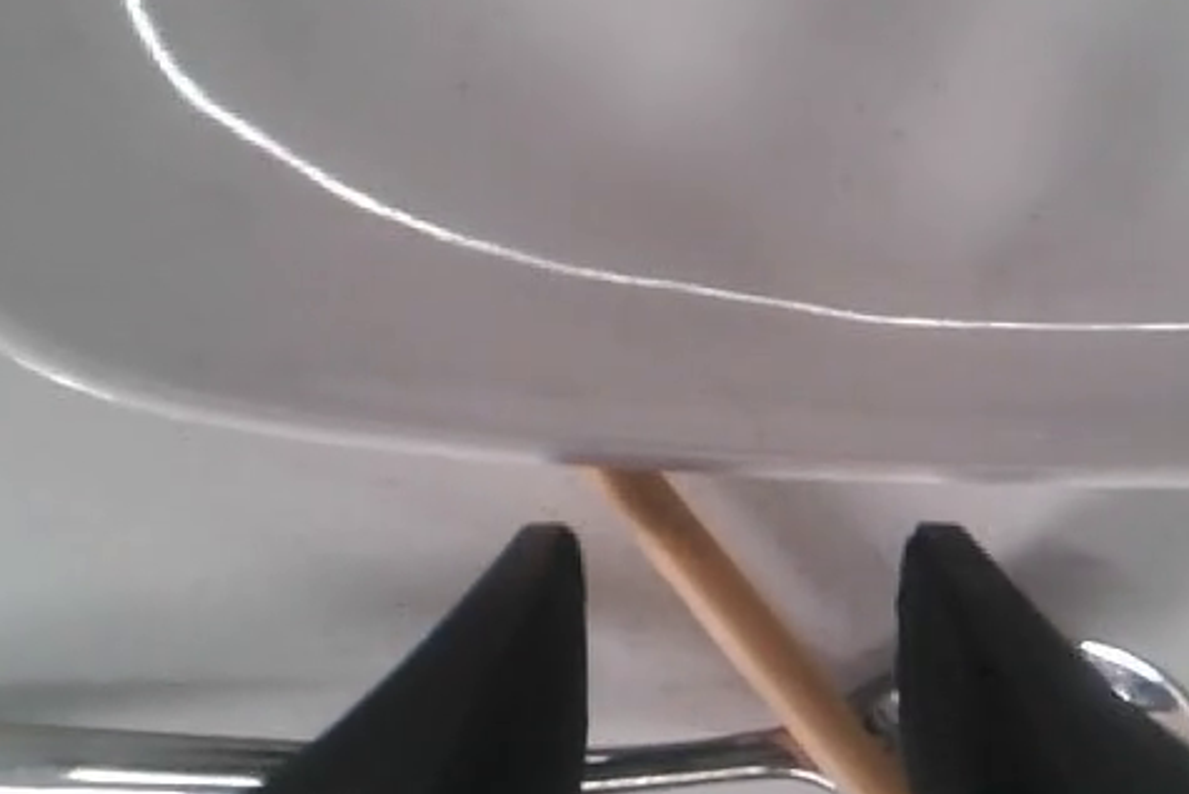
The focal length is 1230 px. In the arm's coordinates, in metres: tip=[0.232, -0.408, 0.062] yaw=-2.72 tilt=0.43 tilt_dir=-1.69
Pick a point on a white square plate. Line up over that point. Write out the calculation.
White square plate: pixel (807, 41)
Going straight down, the gripper lands at: (690, 559)
Offset right in the image ≈ 0.015 m
Offset up in the image ≈ 0.062 m
Image right, in the arm's axes = (cos(yaw), sin(yaw)) = (cos(-2.72), sin(-2.72)) = (-0.912, -0.409)
Image up, in the arm's axes = (-sin(yaw), cos(yaw)) = (0.409, -0.912)
Move = offset right * image right + offset up * image up = 0.015 * (-0.912, -0.409) + 0.062 * (0.409, -0.912) = (0.012, -0.063) m
New position = tip + move = (0.232, -0.408) + (0.012, -0.063) = (0.244, -0.471) m
Distance to move = sqrt(0.012^2 + (-0.063)^2) = 0.064 m
Already lined up (within 0.02 m)? 0.064 >= 0.02, so no
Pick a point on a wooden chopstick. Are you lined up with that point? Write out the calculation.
Wooden chopstick: pixel (769, 662)
Going straight down, the gripper lands at: (690, 559)
Offset right in the image ≈ 0.009 m
Offset up in the image ≈ -0.012 m
Image right, in the arm's axes = (cos(yaw), sin(yaw)) = (cos(-2.72), sin(-2.72)) = (-0.912, -0.409)
Image up, in the arm's axes = (-sin(yaw), cos(yaw)) = (0.409, -0.912)
Move = offset right * image right + offset up * image up = 0.009 * (-0.912, -0.409) + (-0.012) * (0.409, -0.912) = (-0.013, 0.007) m
New position = tip + move = (0.232, -0.408) + (-0.013, 0.007) = (0.219, -0.401) m
Distance to move = sqrt((-0.013)^2 + 0.007^2) = 0.015 m
Lined up (within 0.02 m)? 0.015 < 0.02, so yes
